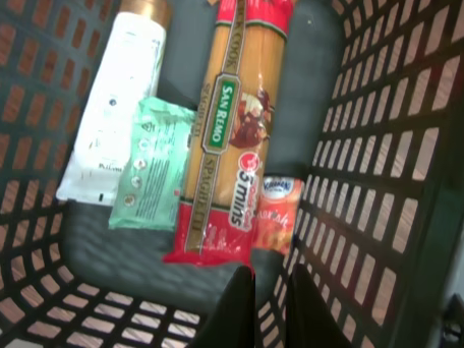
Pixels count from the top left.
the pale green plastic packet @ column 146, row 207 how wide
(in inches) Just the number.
2.1
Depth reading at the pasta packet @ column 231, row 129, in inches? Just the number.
12.6
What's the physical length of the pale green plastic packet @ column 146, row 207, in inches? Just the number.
4.9
